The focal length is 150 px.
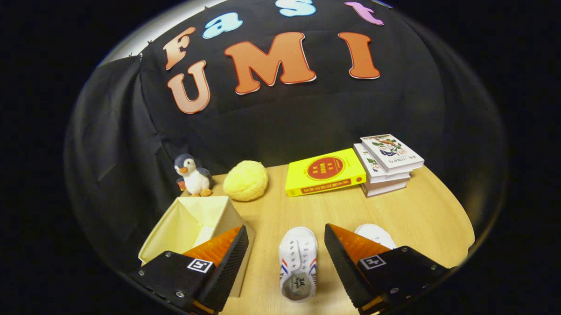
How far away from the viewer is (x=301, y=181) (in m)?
0.453

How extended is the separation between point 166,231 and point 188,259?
0.363 metres

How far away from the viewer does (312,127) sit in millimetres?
634

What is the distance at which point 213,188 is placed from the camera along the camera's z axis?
621 mm

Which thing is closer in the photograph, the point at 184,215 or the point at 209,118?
the point at 184,215

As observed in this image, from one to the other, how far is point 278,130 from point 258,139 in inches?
4.17

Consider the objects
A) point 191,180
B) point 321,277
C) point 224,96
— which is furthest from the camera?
point 224,96

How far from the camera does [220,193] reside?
1.863ft

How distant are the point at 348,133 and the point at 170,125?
966mm

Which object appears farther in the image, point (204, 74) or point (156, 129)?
point (156, 129)

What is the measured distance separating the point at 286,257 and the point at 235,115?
2.119 feet

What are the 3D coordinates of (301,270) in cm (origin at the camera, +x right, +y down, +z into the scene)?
(3.7, 23.7, 20.6)

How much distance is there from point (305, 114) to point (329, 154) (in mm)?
223

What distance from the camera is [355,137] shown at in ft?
2.044

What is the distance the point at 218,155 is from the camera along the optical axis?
77.6 cm

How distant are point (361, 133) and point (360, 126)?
0.040 metres

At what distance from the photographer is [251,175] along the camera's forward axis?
0.472 metres

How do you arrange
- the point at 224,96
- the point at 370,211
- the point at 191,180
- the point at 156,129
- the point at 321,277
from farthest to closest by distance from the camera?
the point at 156,129, the point at 224,96, the point at 191,180, the point at 370,211, the point at 321,277

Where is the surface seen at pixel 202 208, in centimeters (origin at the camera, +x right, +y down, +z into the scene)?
(-20.8, 15.4, 34.8)

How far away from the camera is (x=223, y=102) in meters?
0.632

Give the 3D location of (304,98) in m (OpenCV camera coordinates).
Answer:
(0.094, -0.280, 0.578)

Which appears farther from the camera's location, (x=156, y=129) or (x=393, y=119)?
(x=156, y=129)

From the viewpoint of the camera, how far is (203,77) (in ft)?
1.893
